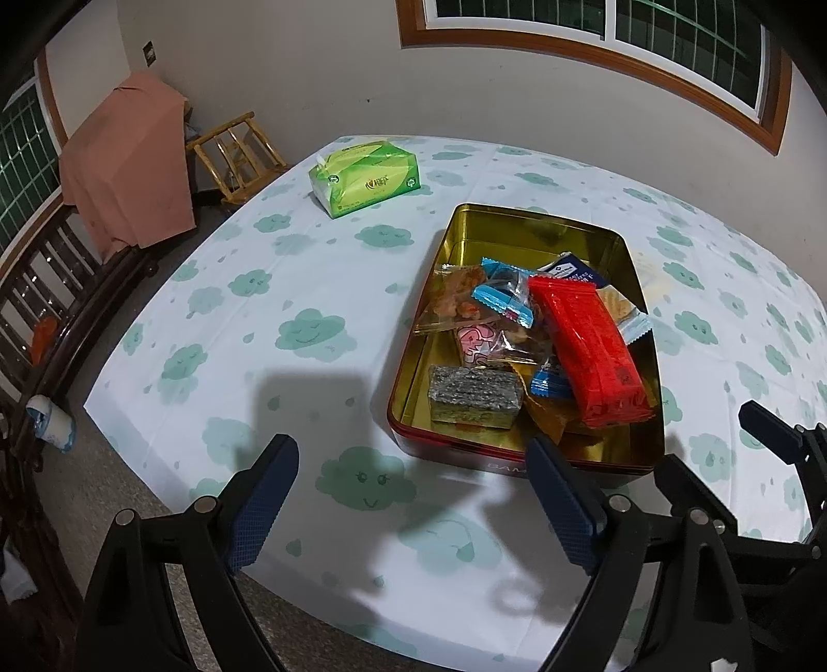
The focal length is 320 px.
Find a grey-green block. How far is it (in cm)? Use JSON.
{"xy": [473, 396], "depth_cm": 19.0}
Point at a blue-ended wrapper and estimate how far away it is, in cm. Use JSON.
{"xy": [502, 298], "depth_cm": 19.8}
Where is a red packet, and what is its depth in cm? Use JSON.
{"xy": [584, 341], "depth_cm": 16.7}
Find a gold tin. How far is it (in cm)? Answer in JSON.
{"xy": [610, 243], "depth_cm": 26.5}
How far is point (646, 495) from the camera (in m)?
0.168
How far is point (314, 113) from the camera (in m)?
1.143
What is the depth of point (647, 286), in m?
0.278
